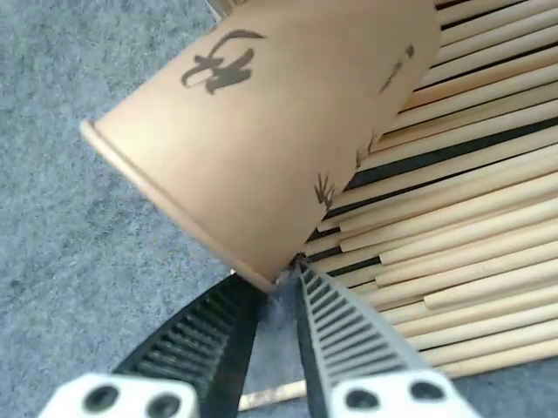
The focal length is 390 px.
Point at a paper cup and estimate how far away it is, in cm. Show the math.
Pixel: (262, 131)
Opposite edges: (208, 34), (363, 158)
Size in pixels = √((363 - 208)² + (158 - 34)²) = 198 px
Real size ≈ 5.3 cm
Distance = focal length × real size / size in pixels = 390 × 5.3 / 198 = 10.4 cm
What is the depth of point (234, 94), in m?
0.095
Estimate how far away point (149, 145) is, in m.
0.092
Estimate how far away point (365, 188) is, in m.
0.157
